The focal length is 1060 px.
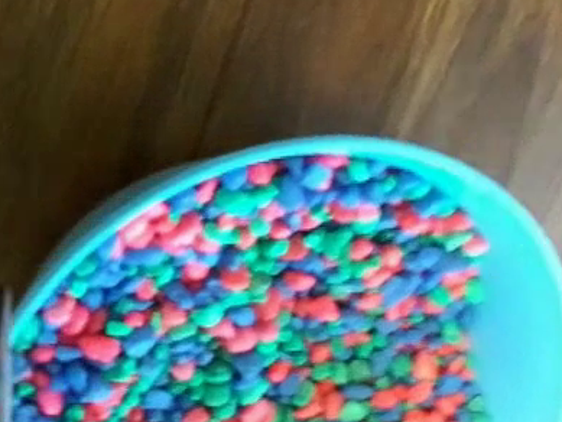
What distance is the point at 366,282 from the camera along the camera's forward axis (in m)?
0.306

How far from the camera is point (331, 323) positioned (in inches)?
12.37

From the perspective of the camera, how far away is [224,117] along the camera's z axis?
30.9cm

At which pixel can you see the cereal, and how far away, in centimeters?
[273, 340], 30.7 centimeters

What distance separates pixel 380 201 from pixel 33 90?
0.097 meters

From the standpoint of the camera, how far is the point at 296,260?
0.962 feet

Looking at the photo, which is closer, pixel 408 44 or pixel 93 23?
pixel 93 23

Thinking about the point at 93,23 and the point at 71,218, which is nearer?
the point at 93,23

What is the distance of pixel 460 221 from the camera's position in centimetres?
28.6

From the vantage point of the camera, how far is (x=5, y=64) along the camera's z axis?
27.6 cm

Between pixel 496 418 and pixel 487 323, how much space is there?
3.3 centimetres

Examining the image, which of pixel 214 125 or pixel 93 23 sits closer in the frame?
pixel 93 23

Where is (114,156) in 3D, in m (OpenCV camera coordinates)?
(-0.048, -0.016, 0.300)

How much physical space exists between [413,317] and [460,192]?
0.059 meters

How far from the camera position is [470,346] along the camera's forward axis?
332mm

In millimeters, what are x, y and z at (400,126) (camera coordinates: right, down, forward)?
(35, -26, 336)

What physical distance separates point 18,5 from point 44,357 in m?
0.093

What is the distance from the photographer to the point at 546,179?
0.368 meters
